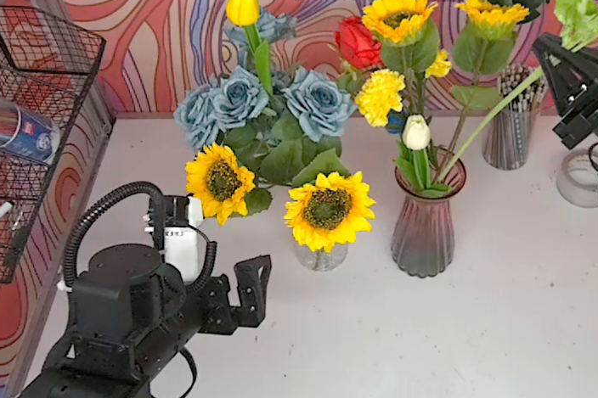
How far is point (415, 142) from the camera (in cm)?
78.1
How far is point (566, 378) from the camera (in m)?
0.905
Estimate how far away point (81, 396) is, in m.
0.470
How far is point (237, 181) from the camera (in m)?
0.705
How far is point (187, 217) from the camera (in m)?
0.611
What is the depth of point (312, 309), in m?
0.965
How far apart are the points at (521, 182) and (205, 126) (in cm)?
61.3
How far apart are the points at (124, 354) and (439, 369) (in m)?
0.523
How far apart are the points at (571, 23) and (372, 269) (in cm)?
55.2
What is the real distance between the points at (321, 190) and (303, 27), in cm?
54.2
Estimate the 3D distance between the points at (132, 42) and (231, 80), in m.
0.481
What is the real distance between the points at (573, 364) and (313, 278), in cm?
41.5
